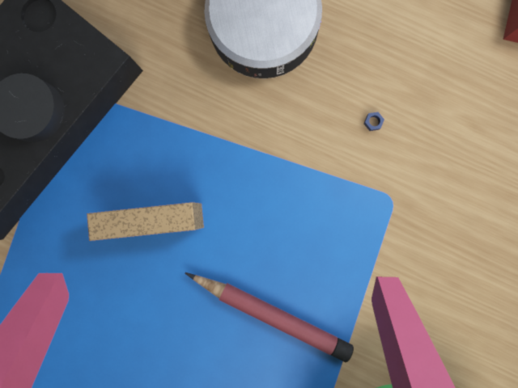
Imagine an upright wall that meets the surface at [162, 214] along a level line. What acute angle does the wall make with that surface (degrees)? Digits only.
90
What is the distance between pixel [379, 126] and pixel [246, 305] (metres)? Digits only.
0.168
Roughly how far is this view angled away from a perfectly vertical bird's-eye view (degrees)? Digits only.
3
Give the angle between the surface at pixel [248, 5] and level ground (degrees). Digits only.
0
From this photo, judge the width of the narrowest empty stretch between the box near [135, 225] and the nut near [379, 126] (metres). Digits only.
0.140
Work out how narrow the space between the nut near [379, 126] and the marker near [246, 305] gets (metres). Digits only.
0.153
